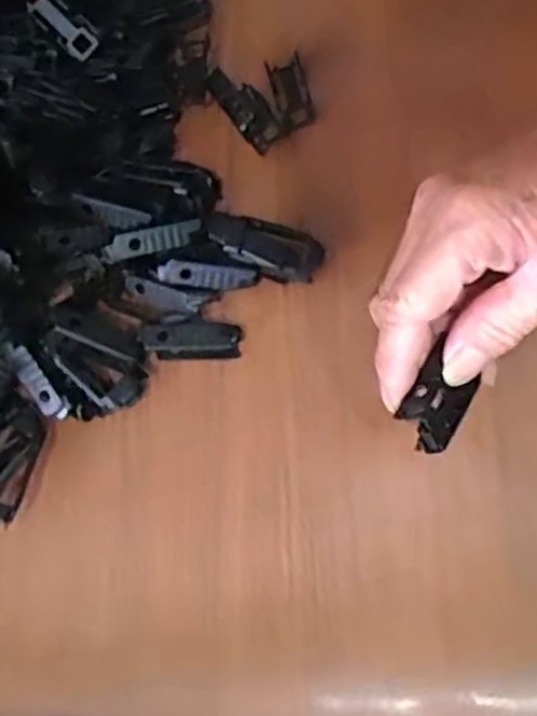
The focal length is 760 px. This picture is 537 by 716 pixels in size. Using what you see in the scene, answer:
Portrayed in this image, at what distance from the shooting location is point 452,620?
0.999ft

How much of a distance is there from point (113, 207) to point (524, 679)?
0.25 metres

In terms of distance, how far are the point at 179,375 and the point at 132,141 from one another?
0.12 metres

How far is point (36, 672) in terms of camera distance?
0.34 m

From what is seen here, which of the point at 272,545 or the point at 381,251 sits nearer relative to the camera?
the point at 272,545

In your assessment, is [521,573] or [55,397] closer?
[521,573]

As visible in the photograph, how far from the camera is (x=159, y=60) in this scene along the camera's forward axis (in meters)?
0.38

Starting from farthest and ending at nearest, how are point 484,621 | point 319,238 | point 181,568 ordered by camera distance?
point 319,238, point 181,568, point 484,621

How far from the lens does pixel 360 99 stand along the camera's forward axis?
1.312 feet

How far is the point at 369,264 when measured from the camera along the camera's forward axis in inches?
14.44

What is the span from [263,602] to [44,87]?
25.8cm

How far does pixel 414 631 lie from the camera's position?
30.6 cm

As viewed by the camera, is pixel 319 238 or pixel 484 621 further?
pixel 319 238

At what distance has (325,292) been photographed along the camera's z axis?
367mm

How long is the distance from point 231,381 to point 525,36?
28.6 centimetres

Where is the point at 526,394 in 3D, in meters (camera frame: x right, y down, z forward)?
(0.107, 0.014, 0.322)

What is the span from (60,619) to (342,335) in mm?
173

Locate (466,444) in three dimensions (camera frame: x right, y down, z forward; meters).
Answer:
(0.081, 0.034, 0.321)

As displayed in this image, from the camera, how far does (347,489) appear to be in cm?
32.7

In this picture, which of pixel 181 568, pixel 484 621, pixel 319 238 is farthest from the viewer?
pixel 319 238

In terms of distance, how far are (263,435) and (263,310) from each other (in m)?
0.06

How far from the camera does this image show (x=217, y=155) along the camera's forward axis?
1.292ft

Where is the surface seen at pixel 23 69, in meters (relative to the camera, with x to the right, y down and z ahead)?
(-0.127, -0.149, 0.378)
